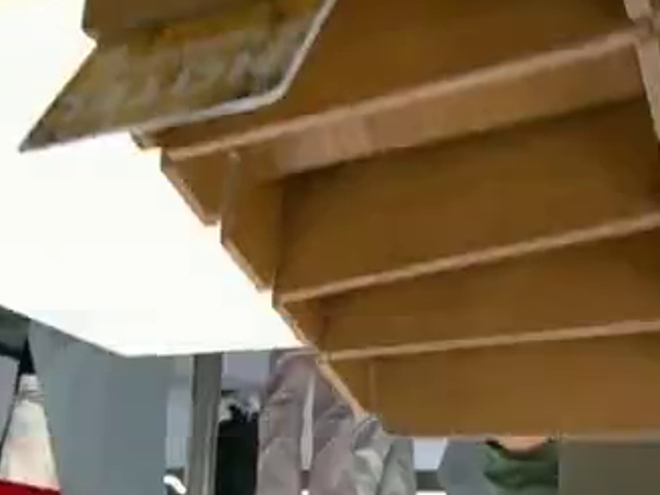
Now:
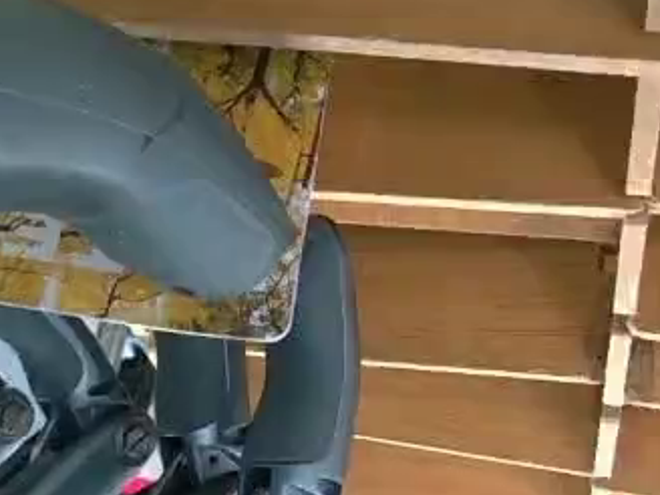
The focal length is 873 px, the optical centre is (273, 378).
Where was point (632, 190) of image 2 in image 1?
[634, 14]
